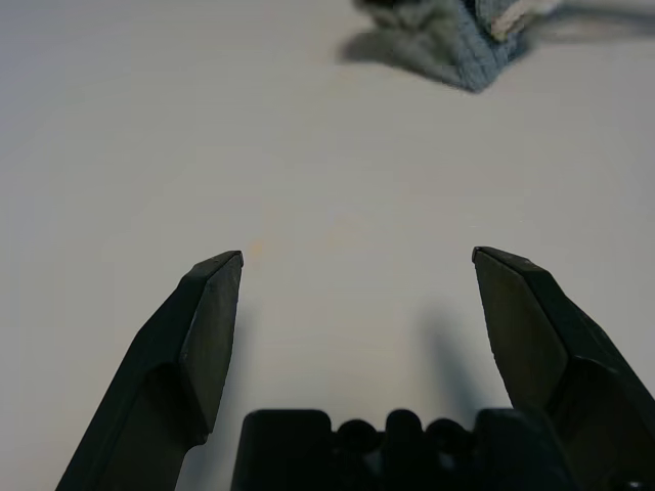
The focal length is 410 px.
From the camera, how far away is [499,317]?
10.7 centimetres

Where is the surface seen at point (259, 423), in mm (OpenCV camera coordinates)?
(-11, 27, 63)

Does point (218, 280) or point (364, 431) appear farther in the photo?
point (218, 280)

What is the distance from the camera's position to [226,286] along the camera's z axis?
4.32 inches

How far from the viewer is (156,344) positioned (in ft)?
0.257

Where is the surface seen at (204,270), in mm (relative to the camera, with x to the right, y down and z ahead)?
(-31, 6, 103)

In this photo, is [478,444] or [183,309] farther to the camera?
[183,309]

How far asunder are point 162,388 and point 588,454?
82 millimetres

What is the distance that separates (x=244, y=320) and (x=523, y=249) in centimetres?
13.1

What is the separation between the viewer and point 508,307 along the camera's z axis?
102 mm

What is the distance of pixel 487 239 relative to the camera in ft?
0.634

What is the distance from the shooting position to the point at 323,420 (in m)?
0.063

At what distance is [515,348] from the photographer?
97mm

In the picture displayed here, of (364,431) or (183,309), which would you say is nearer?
(364,431)

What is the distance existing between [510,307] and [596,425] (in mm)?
33

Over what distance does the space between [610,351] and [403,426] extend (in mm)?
46

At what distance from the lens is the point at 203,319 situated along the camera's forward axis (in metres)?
0.090

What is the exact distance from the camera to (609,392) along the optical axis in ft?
0.234

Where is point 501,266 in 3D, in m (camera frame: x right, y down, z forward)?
(0.047, 0.005, 0.107)
